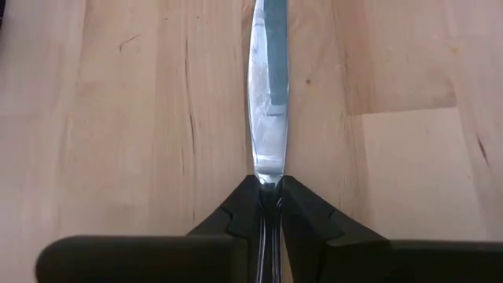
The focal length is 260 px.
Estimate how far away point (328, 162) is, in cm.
10.4
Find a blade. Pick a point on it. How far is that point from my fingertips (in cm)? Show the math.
Where the fingertips would meet: pixel (274, 186), depth ≈ 10.9 cm
Blade: pixel (268, 65), depth ≈ 10.7 cm
Forward = object depth - fingertip depth = 10.7 - 10.9 = -0.2 cm
Right of the fingertips ≈ -0.3 cm
Down from the fingertips ≈ -5.1 cm
Straight-line distance = √(forward² + right² + down²) = √((-0.2)² + (-0.3)² + (-5.1)²) = 5.1 cm
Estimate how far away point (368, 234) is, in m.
0.061
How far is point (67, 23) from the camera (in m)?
0.137
